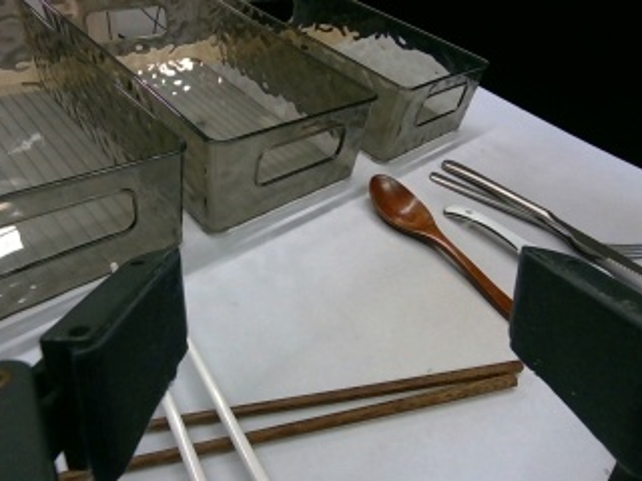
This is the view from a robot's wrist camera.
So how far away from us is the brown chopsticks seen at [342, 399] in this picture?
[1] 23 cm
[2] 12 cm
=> [1]
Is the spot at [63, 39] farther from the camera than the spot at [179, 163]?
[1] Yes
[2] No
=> [1]
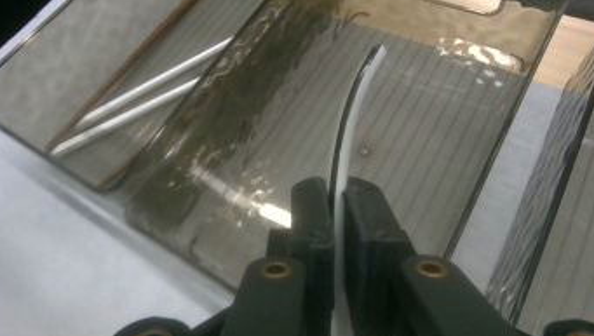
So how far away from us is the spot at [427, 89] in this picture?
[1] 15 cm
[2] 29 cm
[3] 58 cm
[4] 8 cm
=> [2]
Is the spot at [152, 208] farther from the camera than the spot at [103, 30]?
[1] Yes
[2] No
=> [2]
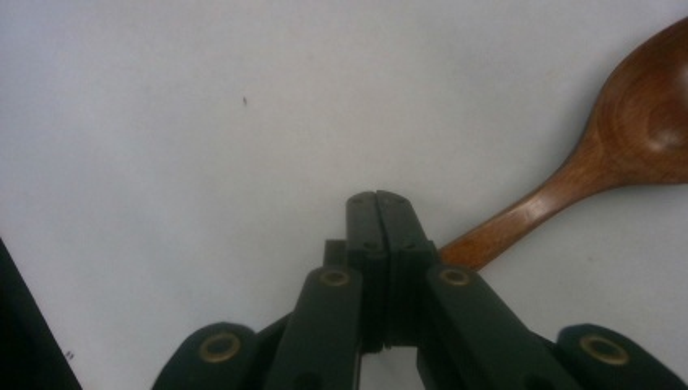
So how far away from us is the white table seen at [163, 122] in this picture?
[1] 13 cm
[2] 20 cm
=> [1]
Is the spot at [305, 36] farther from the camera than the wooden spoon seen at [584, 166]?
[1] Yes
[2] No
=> [1]
